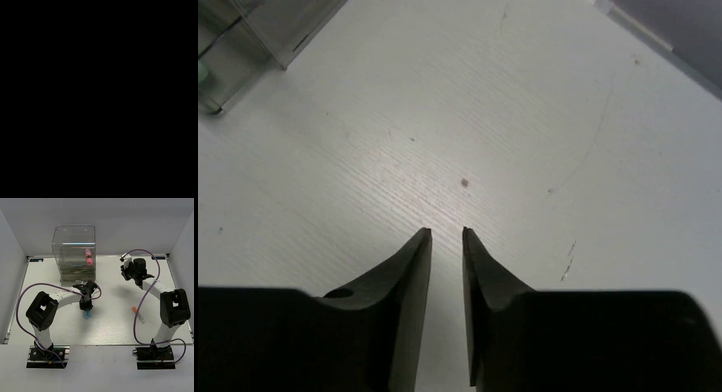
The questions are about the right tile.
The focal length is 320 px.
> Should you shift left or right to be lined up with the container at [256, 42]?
Left.
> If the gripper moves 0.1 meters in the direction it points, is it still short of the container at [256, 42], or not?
Yes.
